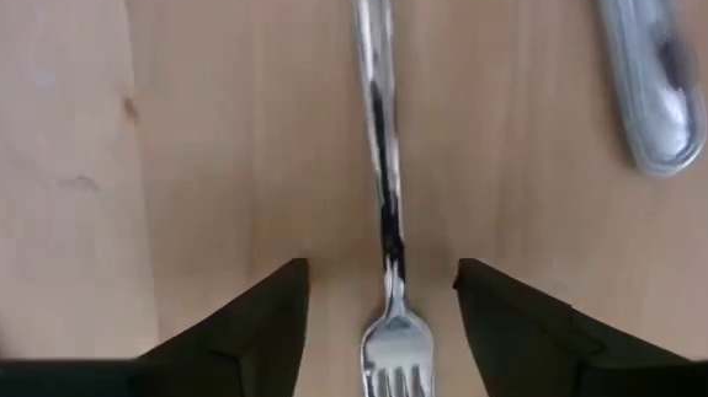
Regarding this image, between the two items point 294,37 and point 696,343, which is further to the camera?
point 696,343

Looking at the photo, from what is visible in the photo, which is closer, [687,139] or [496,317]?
[496,317]

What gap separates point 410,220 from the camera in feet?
0.366

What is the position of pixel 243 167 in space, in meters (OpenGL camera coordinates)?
(-0.029, 0.008, -0.106)

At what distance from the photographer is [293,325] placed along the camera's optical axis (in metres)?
0.083

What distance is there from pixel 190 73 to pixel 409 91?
2.20 inches

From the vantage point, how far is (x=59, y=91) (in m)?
0.100

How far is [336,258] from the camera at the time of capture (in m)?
0.113

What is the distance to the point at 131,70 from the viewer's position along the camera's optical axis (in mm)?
100

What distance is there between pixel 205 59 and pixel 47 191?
0.180 feet

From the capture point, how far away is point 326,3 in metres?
0.099

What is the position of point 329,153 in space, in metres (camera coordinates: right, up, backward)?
(-0.007, 0.012, -0.107)

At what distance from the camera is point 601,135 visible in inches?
4.33

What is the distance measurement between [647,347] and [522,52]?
75mm

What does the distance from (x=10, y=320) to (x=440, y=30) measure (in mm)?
142

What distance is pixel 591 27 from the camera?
0.104 metres
